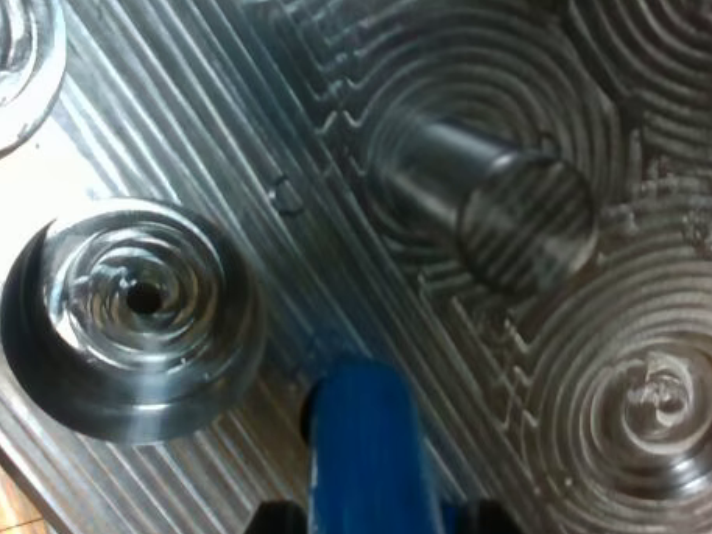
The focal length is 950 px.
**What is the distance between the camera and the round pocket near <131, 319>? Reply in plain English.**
0.155 m or so.

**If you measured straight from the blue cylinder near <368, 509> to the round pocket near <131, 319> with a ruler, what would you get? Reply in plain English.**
The distance is about 0.065 m.

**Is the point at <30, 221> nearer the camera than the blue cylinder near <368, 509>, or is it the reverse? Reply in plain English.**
The blue cylinder near <368, 509> is closest.

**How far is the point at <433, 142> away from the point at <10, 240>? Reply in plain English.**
~0.066 m

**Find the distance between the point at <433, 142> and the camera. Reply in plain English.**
Estimated at 0.141 m.

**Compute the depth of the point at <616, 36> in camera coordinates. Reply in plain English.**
About 0.149 m.

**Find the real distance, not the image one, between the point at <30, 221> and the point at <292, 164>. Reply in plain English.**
Estimated: 0.041 m.

